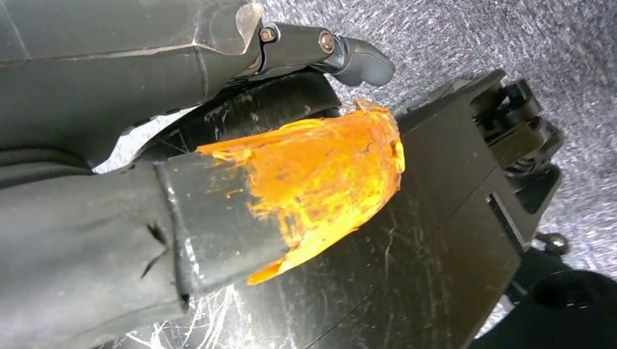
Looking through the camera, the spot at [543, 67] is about 44 cm away.
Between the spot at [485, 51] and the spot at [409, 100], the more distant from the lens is the spot at [409, 100].
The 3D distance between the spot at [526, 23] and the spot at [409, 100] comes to 19 cm.
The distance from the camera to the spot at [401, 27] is 50 cm.
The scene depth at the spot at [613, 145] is 43 cm.
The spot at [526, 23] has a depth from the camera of 43 cm.
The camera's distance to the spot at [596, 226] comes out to 47 cm.
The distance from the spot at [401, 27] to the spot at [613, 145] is 34 cm.
